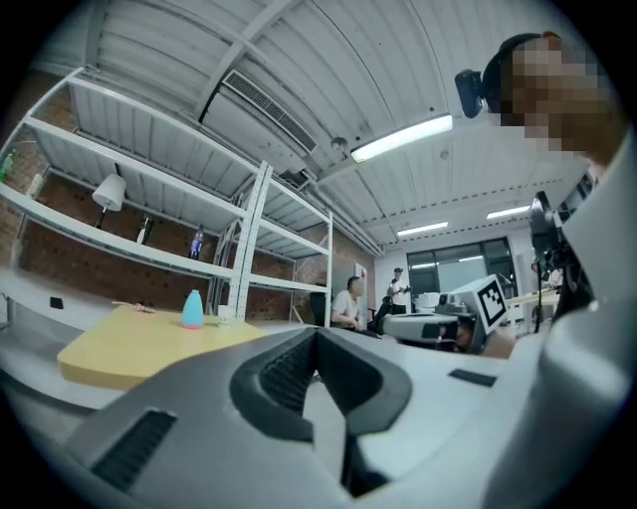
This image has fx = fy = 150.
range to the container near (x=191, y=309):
0.4 m
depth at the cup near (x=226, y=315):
0.6 m
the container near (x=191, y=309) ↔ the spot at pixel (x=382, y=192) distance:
3.2 m
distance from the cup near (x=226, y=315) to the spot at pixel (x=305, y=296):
1.7 m
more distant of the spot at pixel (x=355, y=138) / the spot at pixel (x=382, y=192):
the spot at pixel (x=382, y=192)
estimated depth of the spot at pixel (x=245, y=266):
0.9 m
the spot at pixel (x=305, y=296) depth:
2.2 m
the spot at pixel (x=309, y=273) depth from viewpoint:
2.4 m
